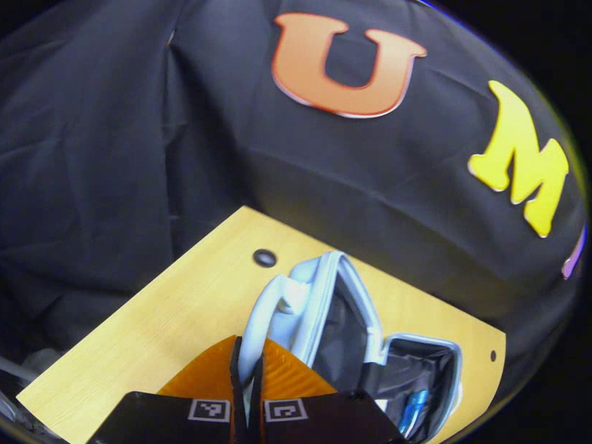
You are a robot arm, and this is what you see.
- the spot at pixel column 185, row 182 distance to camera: 0.557 m.
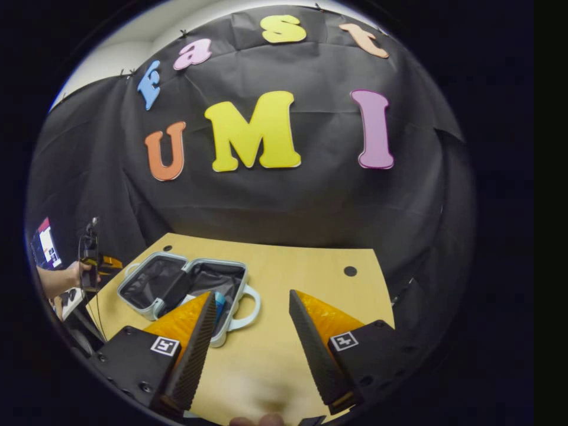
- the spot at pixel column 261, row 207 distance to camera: 0.855 m.
